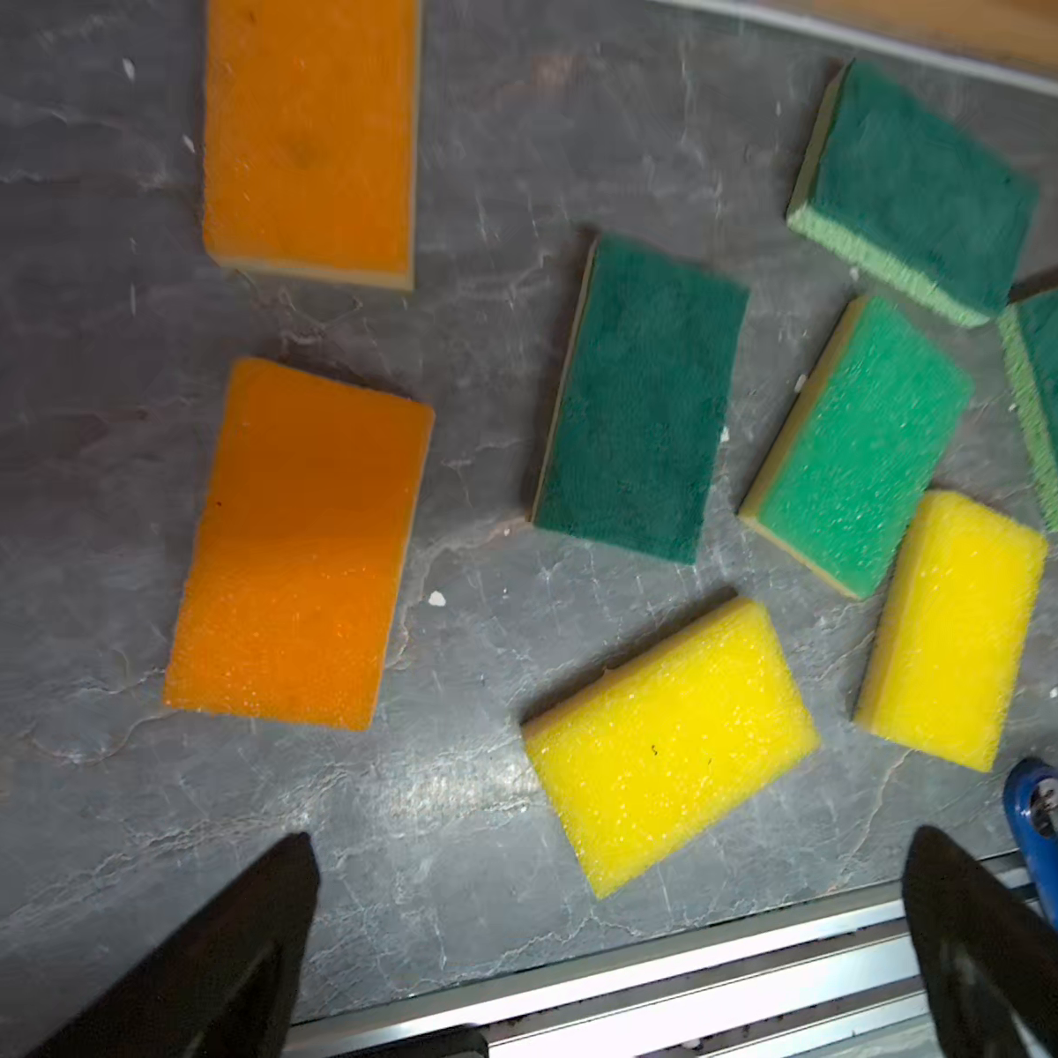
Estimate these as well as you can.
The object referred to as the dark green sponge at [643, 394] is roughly 4.4 in long.
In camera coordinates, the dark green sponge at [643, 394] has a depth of 9.6 in.
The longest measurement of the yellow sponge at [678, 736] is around 4.4 in.
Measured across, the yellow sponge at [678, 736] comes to 2.9 in.
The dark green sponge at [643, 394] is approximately 2.7 in in width.
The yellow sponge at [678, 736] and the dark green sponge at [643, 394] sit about 5.2 in from each other.
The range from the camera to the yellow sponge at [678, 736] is 9.7 in.
